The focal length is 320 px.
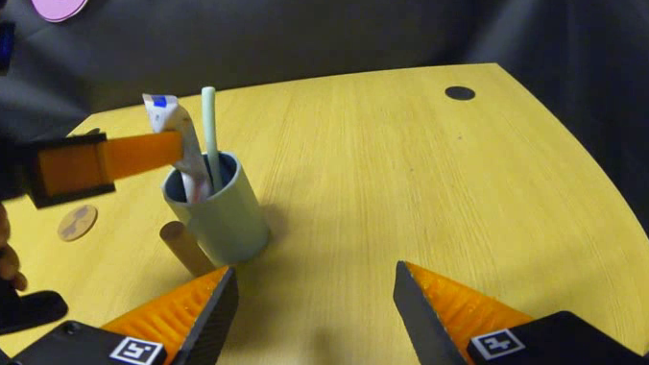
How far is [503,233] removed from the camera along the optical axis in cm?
26.1

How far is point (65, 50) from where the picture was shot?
48.5 centimetres

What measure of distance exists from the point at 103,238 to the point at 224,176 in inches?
8.90

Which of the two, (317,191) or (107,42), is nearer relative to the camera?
(317,191)

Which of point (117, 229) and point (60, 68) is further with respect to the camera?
point (60, 68)

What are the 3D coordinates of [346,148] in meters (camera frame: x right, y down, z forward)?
(0.030, -0.052, 0.416)

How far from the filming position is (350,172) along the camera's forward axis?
1.233ft

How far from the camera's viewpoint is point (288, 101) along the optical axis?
0.562 meters

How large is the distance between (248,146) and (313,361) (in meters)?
0.356

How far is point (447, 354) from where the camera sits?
0.263ft

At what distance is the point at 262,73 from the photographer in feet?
2.034

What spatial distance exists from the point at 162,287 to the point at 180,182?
0.426ft

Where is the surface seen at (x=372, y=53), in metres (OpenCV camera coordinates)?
(0.103, -0.300, 0.580)

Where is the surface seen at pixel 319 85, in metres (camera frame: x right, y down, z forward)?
(-0.010, -0.223, 0.596)

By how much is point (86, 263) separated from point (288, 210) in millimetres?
284

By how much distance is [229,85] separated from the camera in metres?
0.639

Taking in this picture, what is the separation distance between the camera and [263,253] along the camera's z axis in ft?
0.978

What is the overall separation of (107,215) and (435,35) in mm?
707

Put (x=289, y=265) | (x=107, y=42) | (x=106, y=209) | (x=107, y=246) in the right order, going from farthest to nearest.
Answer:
(x=107, y=42) > (x=106, y=209) > (x=107, y=246) > (x=289, y=265)

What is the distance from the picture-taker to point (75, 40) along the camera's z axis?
18.89 inches

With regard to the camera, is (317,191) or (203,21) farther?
(203,21)

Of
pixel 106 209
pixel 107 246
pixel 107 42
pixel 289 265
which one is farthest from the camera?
pixel 107 42

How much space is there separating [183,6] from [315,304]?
2.126ft
